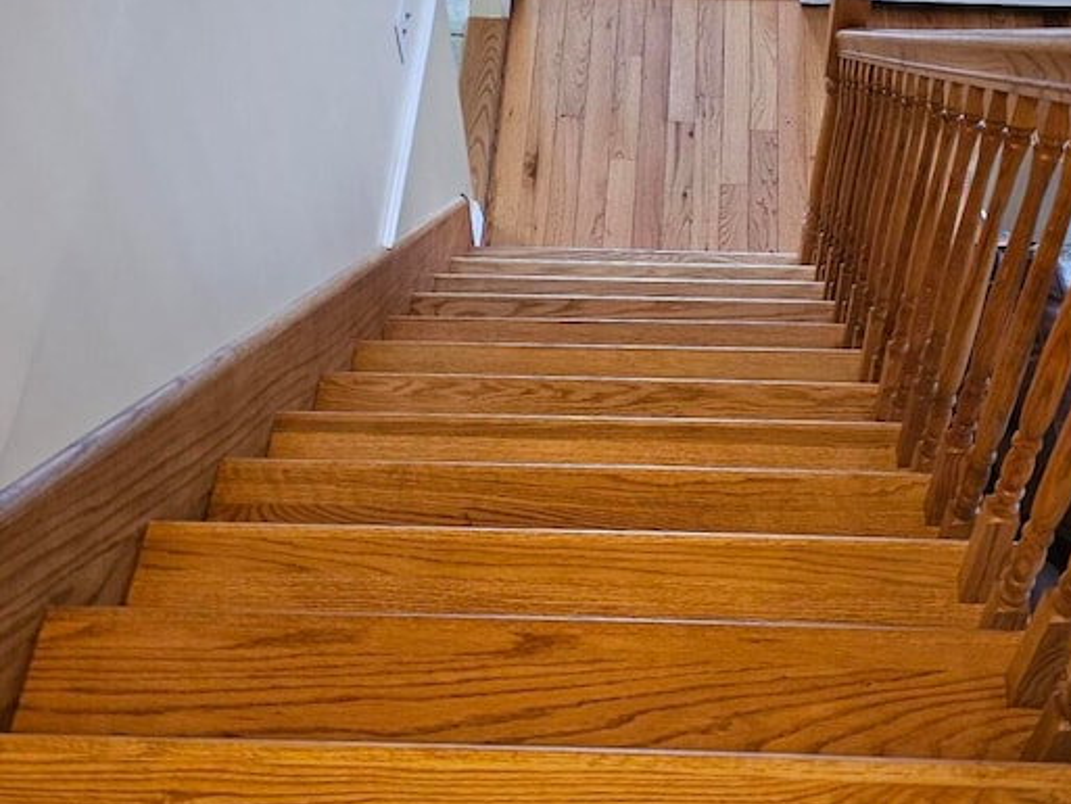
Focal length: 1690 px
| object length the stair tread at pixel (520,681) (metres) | 0.8 |
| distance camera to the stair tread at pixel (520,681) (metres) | 1.4 |
